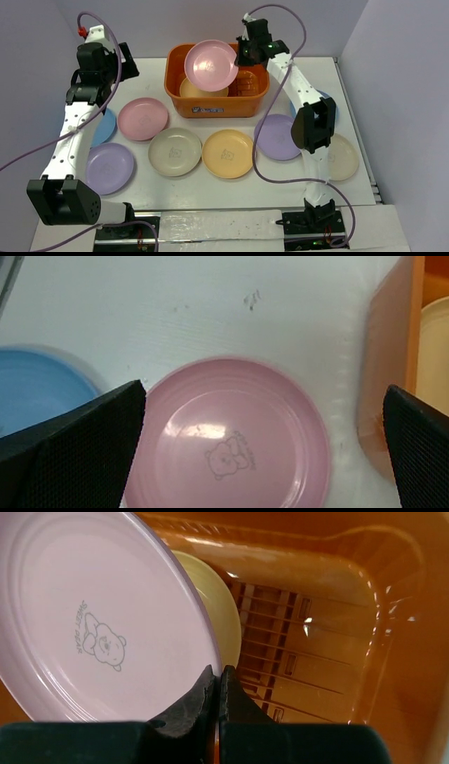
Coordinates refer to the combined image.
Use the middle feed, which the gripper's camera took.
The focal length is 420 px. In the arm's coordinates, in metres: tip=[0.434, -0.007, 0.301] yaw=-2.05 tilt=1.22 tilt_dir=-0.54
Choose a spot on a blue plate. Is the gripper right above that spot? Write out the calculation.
Blue plate: pixel (4, 396)
Where the gripper would land: (227, 448)
Offset right in the image ≈ -0.218 m
Offset up in the image ≈ 0.042 m
Image right, in the arm's axes = (cos(yaw), sin(yaw)) = (cos(-2.05), sin(-2.05)) = (-0.461, -0.887)
Image up, in the arm's axes = (-sin(yaw), cos(yaw)) = (0.887, -0.461)
Move = offset right × image right + offset up × image up = -0.218 × (-0.461, -0.887) + 0.042 × (0.887, -0.461) = (0.138, 0.174) m
New position = tip + move = (0.434, -0.007) + (0.138, 0.174) = (0.572, 0.167) m
Distance to move = √(0.138² + 0.174²) = 0.222 m
Lined up (within 0.02 m)? 0.222 ≥ 0.02, so no
